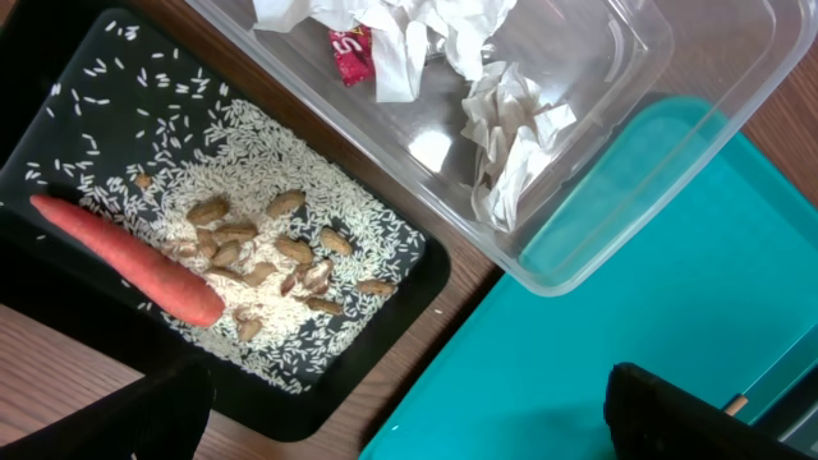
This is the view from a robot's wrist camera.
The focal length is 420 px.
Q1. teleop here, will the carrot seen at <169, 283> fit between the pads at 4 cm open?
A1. Yep.

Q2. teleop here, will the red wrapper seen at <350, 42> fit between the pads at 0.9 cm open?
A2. Nope.

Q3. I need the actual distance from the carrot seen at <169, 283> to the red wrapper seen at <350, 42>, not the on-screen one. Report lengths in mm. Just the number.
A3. 189

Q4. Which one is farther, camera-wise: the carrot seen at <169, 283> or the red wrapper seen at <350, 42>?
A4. carrot

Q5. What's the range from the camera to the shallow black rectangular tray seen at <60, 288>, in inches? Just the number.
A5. 10.7

